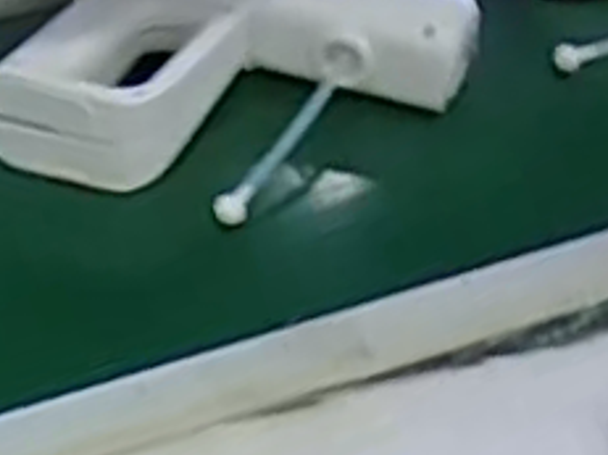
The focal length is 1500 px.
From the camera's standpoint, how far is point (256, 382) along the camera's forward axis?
0.62 m

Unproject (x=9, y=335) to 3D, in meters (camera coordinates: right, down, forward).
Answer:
(-0.145, 0.053, 0.730)

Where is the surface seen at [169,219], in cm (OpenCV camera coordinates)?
(-6.5, -0.4, 72.0)

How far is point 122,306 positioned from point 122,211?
4.6 centimetres

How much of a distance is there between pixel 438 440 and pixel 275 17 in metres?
0.27

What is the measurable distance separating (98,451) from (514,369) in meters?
0.18

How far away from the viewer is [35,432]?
0.59 m

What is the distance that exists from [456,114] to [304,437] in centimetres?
26.7

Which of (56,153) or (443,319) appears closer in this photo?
(443,319)

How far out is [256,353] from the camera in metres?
0.63

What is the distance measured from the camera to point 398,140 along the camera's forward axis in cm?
80.0

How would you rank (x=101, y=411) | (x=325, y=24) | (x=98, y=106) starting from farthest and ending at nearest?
(x=325, y=24) → (x=98, y=106) → (x=101, y=411)

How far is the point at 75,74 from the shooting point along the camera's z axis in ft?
2.41

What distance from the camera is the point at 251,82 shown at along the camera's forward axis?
802 millimetres

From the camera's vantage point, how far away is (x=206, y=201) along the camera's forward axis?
718 mm

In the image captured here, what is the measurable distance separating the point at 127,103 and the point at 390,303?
6.34 inches

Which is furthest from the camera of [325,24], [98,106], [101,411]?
[325,24]

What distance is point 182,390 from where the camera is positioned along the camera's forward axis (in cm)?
61.3

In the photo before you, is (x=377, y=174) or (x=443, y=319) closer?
(x=443, y=319)

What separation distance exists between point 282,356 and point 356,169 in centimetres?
17.4

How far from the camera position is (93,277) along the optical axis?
28.60 inches

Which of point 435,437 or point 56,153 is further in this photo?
point 56,153

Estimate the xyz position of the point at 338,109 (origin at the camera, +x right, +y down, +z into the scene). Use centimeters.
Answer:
(1.8, -6.1, 77.8)
